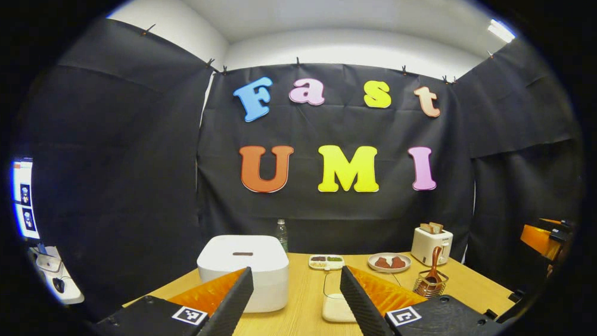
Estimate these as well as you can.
**Question:** Which is closer to where the photo was taken from, pixel (429,198) or the small divided tray located at (327,262)?
**Answer:** Looks like the small divided tray located at (327,262).

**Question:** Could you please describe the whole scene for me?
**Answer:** A wooden table stands in front of black cloth hung around the walls, with colourful letters reading "Fast UMI" on the back one. On the table are a large white box-like appliance, a bottle, a small divided tray, a plate with reddish-brown food, and a white toaster holding bread. Gripper fingers with orange parts and square black-and-white markers reach in from the bottom of the view.

**Question:** what depth is the white rice cooker located at (266,278) at
**Answer:** Approximately 0.335 m.

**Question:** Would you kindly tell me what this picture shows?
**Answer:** It shows a gripper's view of a wooden table with kitchen items on it, set against black cloth decorated with colourful letters.

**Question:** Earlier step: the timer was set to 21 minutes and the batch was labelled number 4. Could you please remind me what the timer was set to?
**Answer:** 21 minutes.

**Question:** Which is farther out, pixel (171,174) or pixel (226,129)?
**Answer:** Pixel (226,129) is further.

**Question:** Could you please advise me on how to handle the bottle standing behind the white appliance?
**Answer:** Please reach around the white appliance carefully and grip the bottle gently so that it does not tip over.

